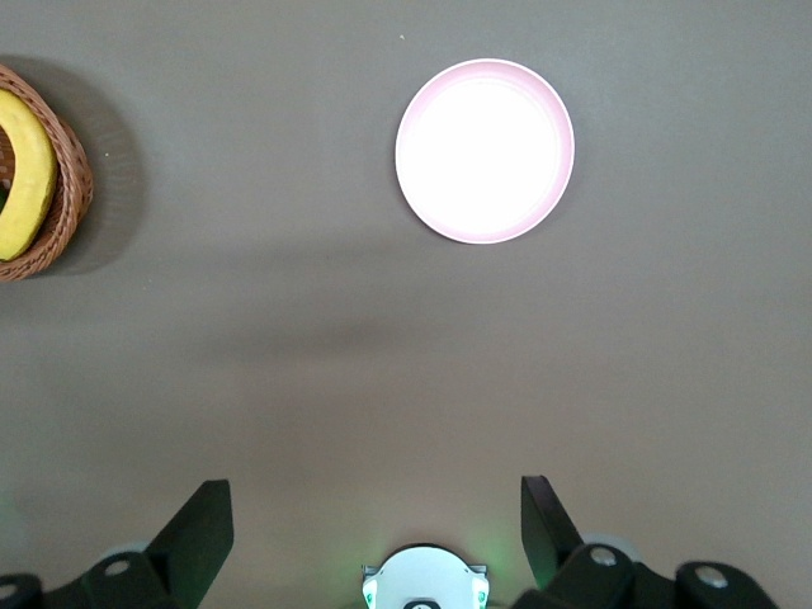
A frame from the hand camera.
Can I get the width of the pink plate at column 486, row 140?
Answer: 0.196 meters wide.
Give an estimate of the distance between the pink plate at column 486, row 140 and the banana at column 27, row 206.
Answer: Estimated: 0.510 meters.
